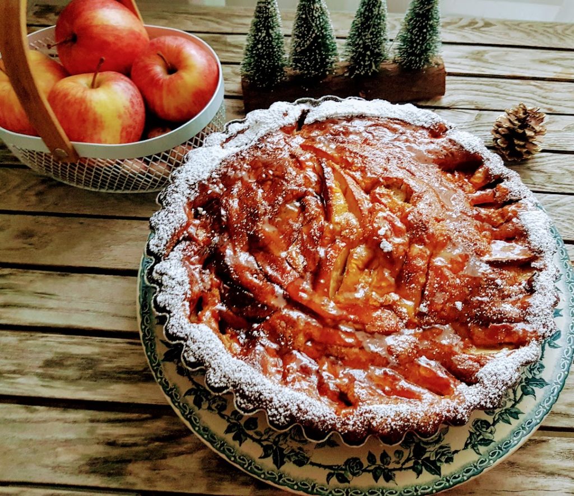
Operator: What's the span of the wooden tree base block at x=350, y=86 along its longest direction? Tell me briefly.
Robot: Around 179mm long.
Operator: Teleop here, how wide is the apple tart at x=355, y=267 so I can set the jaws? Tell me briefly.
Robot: Around 276mm, I'd say.
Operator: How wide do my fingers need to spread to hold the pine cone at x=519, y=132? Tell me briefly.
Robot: 50mm, roughly.
